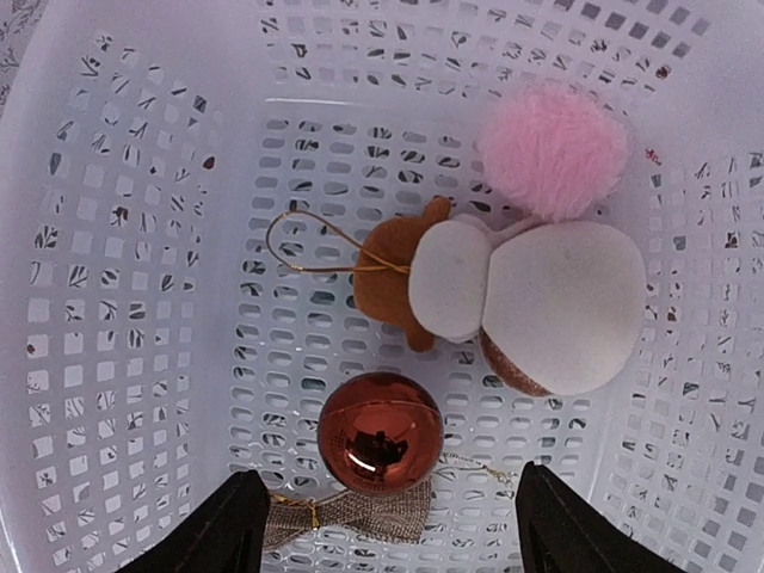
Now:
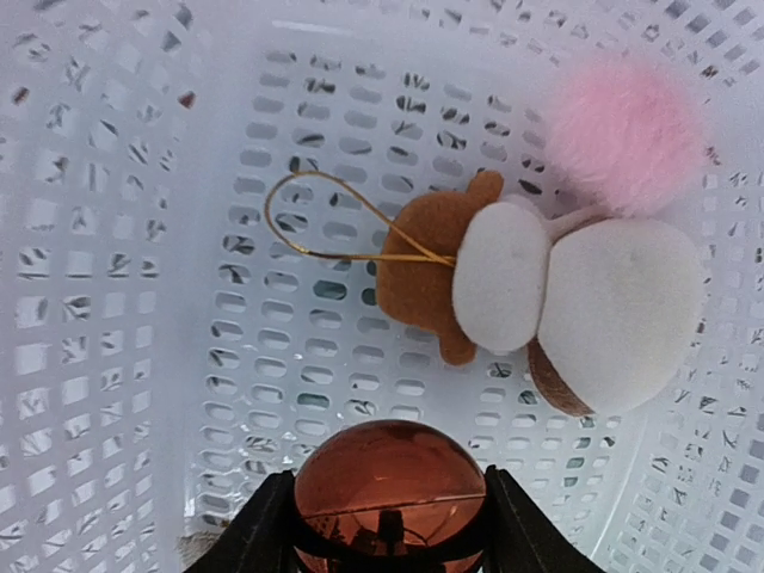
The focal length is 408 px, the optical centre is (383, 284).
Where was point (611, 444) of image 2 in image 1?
[583, 426]
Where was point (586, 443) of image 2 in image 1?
[555, 424]
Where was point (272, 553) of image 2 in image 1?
on the gripper
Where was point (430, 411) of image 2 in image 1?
hidden
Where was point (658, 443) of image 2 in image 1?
[626, 424]
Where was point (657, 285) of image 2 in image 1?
[593, 278]
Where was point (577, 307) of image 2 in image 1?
[516, 300]
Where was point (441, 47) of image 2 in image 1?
[397, 103]
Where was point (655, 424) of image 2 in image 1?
[622, 406]
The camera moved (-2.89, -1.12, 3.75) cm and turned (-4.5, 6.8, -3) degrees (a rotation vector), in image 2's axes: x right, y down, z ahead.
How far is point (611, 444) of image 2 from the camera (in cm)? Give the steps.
Match in image 1: (583, 426)
Lens distortion: too large to triangulate
Depth by eye ≈ 15.0 cm
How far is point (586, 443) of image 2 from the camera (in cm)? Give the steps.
Match in image 1: (555, 424)
Lens distortion: too large to triangulate
Depth by eye ≈ 14.8 cm
